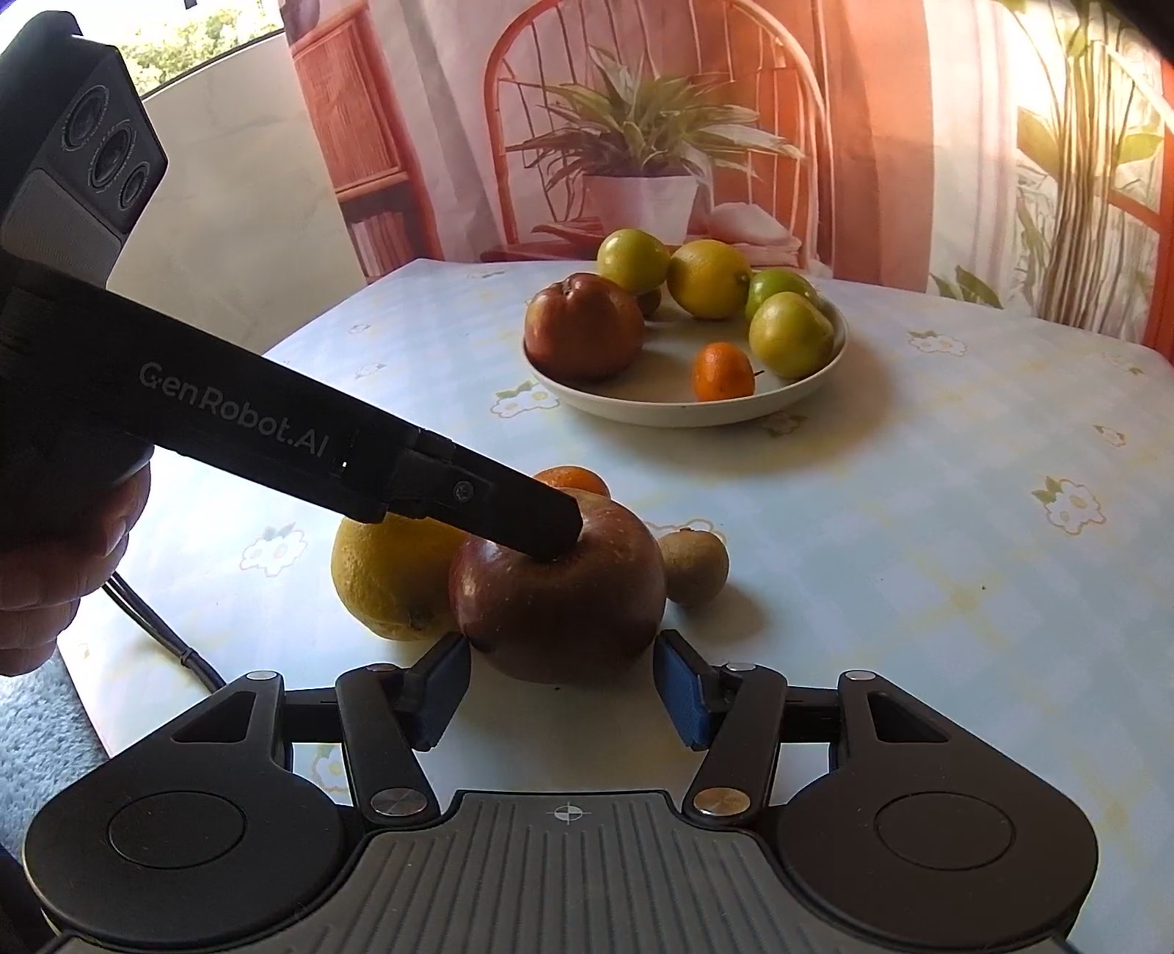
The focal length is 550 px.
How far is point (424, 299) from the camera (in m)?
0.511
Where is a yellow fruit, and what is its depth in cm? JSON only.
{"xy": [792, 339], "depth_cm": 25.7}
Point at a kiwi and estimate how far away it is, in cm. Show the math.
Location: (695, 555)
Opposite edges: (690, 529), (702, 604)
Apparent span = √((702 - 690)² + (604 - 529)²) = 76 px
Physical span ≈ 2.6 cm
Depth = focal length · physical span / apparent span = 550 · 2.6 / 76 = 18.8 cm
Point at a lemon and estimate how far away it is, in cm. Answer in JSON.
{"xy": [706, 269], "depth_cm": 31.7}
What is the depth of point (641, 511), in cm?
23.7
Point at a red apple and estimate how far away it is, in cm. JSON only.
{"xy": [577, 617], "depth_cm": 12.4}
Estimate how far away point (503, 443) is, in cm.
29.6
